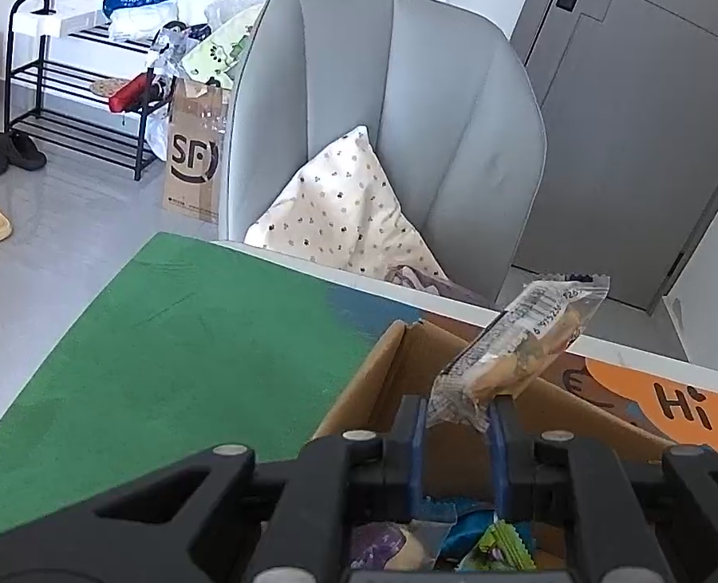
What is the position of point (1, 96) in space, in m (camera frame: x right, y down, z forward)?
(-1.465, -0.741, 1.974)

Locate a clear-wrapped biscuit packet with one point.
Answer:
[522, 348]

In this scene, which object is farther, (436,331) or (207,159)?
(207,159)

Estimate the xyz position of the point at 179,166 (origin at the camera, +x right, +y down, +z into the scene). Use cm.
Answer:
(-53.1, -35.6, 166.1)

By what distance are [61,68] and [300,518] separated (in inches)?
88.18

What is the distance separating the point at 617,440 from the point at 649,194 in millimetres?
1798

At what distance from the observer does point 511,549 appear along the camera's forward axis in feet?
0.773

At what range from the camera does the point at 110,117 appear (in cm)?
185.1

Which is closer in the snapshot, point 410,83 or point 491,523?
point 491,523

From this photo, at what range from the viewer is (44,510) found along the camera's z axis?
0.772 ft

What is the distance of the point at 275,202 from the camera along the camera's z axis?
69.3cm

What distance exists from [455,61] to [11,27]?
5.394 feet

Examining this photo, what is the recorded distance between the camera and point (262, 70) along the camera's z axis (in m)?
0.640

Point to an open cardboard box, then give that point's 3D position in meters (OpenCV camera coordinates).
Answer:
[378, 372], at (0.007, 0.031, 0.225)

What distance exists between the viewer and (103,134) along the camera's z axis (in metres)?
1.896

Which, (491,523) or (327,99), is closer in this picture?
(491,523)

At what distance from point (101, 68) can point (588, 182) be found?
5.525ft

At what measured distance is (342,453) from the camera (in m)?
0.098

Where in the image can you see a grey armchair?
(419,108)

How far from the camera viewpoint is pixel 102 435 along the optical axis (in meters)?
0.279
